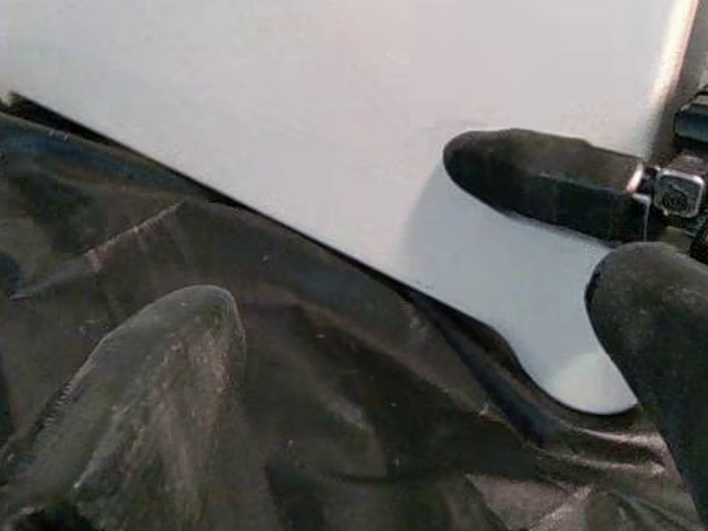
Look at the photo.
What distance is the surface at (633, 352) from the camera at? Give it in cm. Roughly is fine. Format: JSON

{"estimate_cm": 9}

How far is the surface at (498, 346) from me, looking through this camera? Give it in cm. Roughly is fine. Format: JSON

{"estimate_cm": 25}

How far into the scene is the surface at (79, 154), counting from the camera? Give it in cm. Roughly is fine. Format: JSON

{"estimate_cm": 32}

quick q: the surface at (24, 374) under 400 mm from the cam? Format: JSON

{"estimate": true}

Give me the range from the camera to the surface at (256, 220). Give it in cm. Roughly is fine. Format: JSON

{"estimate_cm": 29}

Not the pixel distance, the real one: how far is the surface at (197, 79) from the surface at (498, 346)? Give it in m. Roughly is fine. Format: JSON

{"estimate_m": 0.17}

